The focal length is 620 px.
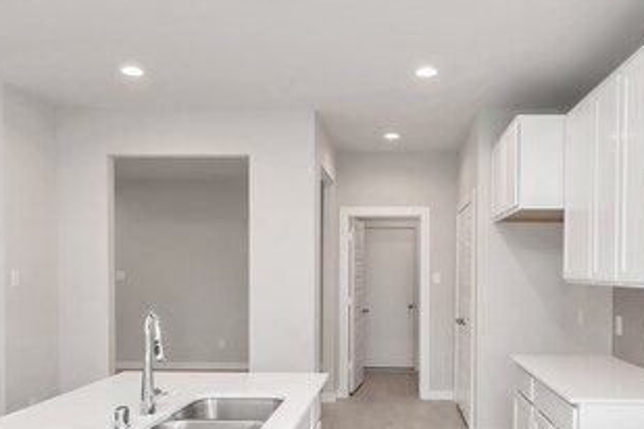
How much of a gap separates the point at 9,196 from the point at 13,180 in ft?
0.42

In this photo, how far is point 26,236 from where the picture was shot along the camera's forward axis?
4.69 metres

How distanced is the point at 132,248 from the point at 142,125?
3.87 meters

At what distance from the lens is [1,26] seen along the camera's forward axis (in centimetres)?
355

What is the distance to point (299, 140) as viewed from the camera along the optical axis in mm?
4916

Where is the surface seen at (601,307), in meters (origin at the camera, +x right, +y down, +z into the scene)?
(1.84, 0.61, 3.92)

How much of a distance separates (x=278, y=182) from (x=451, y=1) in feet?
7.47

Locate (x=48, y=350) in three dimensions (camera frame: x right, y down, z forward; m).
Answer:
(-2.07, 1.06, 4.86)

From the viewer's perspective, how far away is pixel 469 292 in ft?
16.8

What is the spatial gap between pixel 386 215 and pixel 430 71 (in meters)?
2.74

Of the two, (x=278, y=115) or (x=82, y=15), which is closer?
(x=82, y=15)

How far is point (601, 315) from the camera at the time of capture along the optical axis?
3.91 meters

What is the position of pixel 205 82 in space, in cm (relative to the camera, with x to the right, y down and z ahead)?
(-76, -86, 435)

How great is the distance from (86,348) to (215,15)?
297 centimetres

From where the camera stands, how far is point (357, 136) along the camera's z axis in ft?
19.2

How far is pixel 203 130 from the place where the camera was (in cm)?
502

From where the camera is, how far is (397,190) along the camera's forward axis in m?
6.57

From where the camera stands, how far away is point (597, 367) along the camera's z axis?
3.25m

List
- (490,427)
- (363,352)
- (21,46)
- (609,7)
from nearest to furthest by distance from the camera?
(609,7) → (21,46) → (490,427) → (363,352)

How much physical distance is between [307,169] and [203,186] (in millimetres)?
3977

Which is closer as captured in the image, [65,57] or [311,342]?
[65,57]

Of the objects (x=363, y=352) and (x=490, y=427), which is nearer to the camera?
(x=490, y=427)

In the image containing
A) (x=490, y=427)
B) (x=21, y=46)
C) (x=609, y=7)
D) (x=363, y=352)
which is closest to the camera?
(x=609, y=7)
